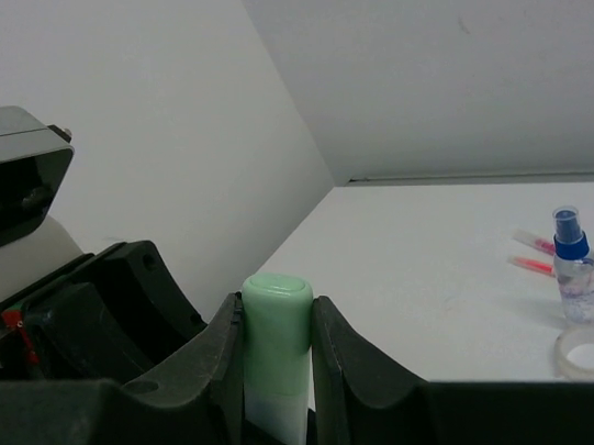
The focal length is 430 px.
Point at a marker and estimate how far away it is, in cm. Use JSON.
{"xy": [277, 325], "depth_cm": 13.4}
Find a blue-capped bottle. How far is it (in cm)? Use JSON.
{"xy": [573, 262], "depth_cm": 33.4}
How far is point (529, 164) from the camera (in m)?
0.631
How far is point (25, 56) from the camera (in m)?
0.578
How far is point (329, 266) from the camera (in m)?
0.643
